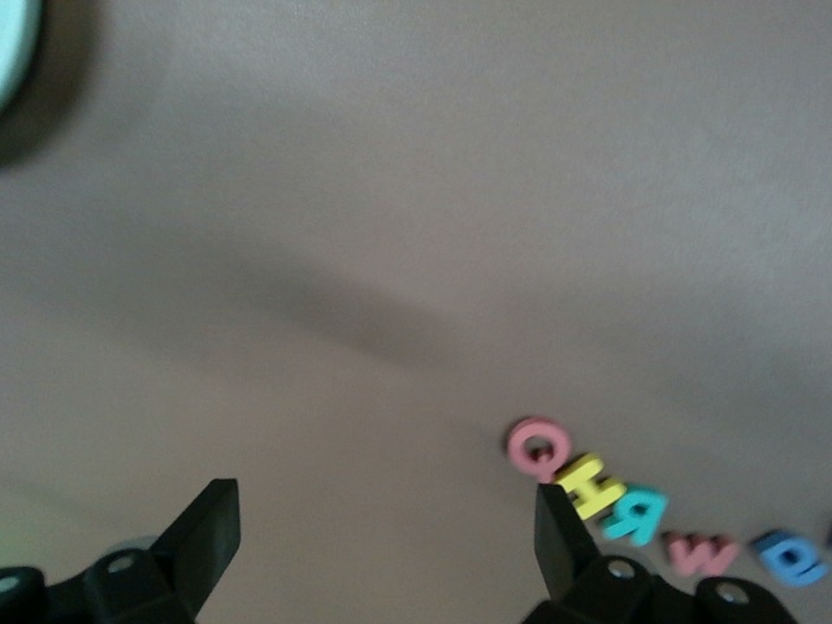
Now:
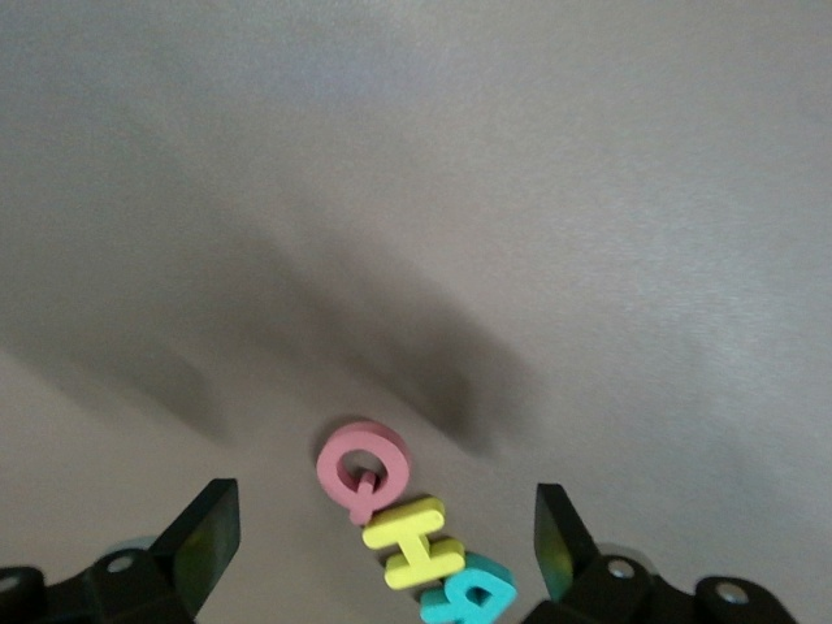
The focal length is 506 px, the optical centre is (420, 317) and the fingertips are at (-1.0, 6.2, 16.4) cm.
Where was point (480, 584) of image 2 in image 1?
[638, 502]
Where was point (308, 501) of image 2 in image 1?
[503, 476]
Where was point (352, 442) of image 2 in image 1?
[528, 432]
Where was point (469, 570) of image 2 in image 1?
[628, 494]
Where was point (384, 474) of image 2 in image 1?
[553, 447]
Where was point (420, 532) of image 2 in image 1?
[588, 478]
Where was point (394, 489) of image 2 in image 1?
[563, 454]
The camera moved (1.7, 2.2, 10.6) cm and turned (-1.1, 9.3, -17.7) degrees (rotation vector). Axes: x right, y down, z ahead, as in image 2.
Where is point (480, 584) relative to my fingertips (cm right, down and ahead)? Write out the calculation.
In image 1: (638, 502)
Lens distortion: small
Corrected for the turn = (638, 502) rotated by (1.1, -9.3, 17.7) degrees = (486, 525)
Shift in y = 525 - 584 = -59 px
Pixels from centre = 525 - 317 = 208 px
Depth = (focal length × move down - pixels from centre × move ahead) / shift = (506 × 2.2 - 208 × 10.6) / (-59) = (1113.2 - 2204.8) / (-59) = -1091.6 / (-59) = 18.5 cm
Right of the camera = (x - centre x) × depth / focal length = (480 - 420) × 18.5 / 506 = 2.2 cm
Down from the camera = (y - centre y) × depth / focal length = (584 - 317) × 18.5 / 506 = 9.8 cm
Offset = (right, down, depth) - fingertips = (2.2, 9.8, 18.5) - (-1.0, 6.2, 16.4) = (3.2, 3.6, 2.1) cm
Would closing now pinch that exact spot? no
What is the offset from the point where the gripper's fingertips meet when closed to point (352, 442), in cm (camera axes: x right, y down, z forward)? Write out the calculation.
In image 1: (528, 432)
Lens distortion: small
Corrected for the turn = (528, 432) rotated by (1.1, -9.3, 17.7) degrees = (408, 435)
Shift in x = 408 - 352 = 56 px
Pixels from centre = 408 - 420 = -12 px
Depth = (focal length × move right - pixels from centre × move ahead) / shift = (506 × 1.7 - (-12) × 10.6) / 56 = (860.2 - (-127.2)) / 56 = 987.4 / 56 = 17.6 cm
Right of the camera = (x - centre x) × depth / focal length = (352 - 420) × 17.6 / 506 = -2.4 cm
Down from the camera = (y - centre y) × depth / focal length = (442 - 317) × 17.6 / 506 = 4.3 cm
Offset = (right, down, depth) - fingertips = (-2.4, 4.3, 17.6) - (-1.0, 6.2, 16.4) = (-1.4, -1.9, 1.2) cm
Would closing now pinch that exact spot? maybe
